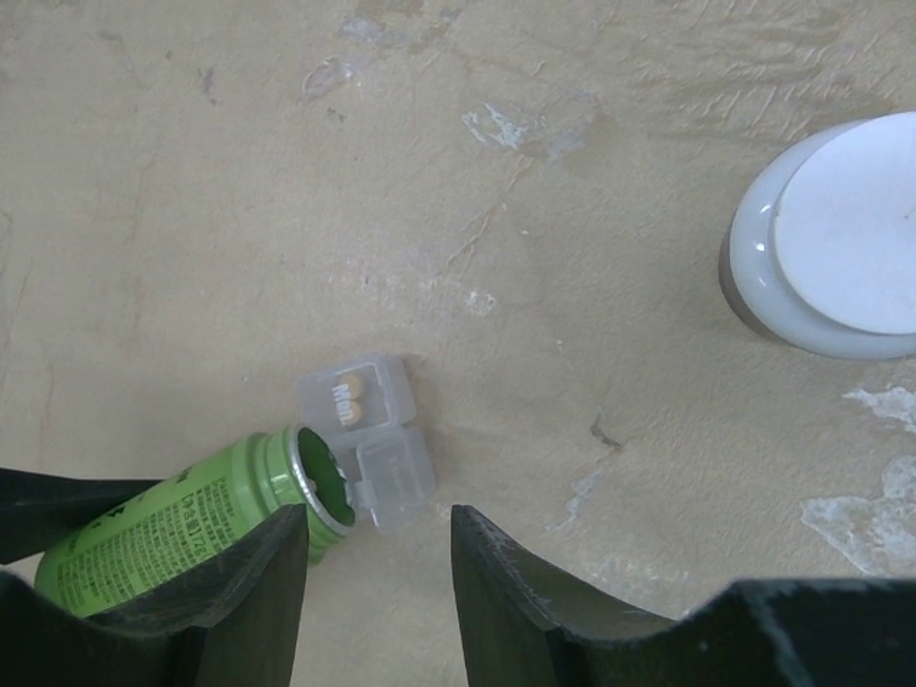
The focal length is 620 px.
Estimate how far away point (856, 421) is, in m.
0.182
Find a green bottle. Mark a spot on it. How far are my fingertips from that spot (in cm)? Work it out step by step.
Where the fingertips would meet: pixel (374, 505), depth ≈ 14.6 cm
Green bottle: pixel (189, 515), depth ≈ 19.5 cm
Ahead = object depth - fingertip depth = 19.5 - 14.6 = 4.9 cm
Right of the fingertips ≈ -5.9 cm
Down from the fingertips ≈ 1.6 cm
Distance = √(ahead² + right² + down²) = √(4.9² + (-5.9)² + 1.6²) = 7.8 cm
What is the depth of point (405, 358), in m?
0.245
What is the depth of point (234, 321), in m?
0.281
